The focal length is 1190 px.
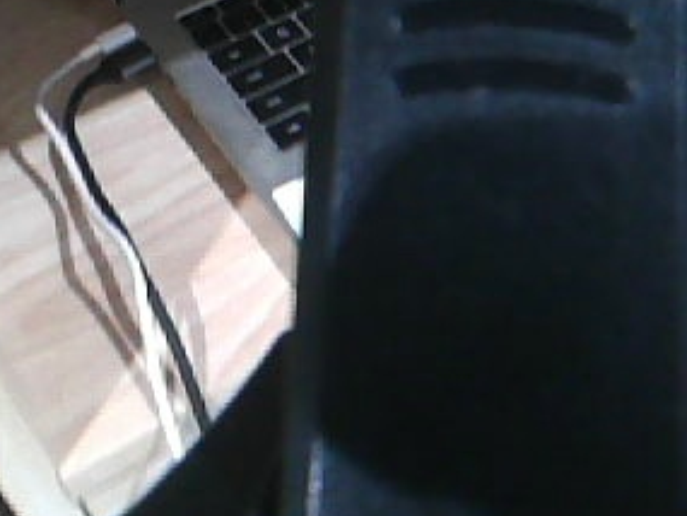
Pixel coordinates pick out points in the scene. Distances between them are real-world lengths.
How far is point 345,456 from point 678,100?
0.123ft

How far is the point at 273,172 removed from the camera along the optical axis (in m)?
0.482

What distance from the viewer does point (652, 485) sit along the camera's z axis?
0.090 m

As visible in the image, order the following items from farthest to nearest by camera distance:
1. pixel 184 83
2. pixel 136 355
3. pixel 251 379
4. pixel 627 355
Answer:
1. pixel 184 83
2. pixel 136 355
3. pixel 251 379
4. pixel 627 355

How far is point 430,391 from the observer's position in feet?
0.299

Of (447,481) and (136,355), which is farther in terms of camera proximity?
(136,355)

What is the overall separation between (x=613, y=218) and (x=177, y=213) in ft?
1.344

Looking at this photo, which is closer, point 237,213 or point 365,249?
point 365,249

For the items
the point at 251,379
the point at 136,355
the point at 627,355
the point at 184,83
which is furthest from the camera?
the point at 184,83

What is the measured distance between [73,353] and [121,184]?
0.271 feet

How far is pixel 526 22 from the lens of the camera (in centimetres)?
9.2

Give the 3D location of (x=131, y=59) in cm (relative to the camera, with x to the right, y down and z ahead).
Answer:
(-9.5, -9.0, 54.2)

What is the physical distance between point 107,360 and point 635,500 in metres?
0.376

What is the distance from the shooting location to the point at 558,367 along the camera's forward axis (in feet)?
0.297

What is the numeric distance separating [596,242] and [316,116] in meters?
0.024

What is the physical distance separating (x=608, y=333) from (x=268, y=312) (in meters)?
0.366

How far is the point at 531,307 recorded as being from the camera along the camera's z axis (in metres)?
0.091

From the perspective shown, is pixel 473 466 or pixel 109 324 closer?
pixel 473 466

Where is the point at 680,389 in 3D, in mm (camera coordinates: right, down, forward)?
(26, 10, 90)

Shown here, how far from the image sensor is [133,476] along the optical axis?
1.437ft

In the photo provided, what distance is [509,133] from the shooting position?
0.091 metres

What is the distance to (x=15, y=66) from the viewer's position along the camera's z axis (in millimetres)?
567

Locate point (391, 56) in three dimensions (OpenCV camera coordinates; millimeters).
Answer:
(4, -16, 92)
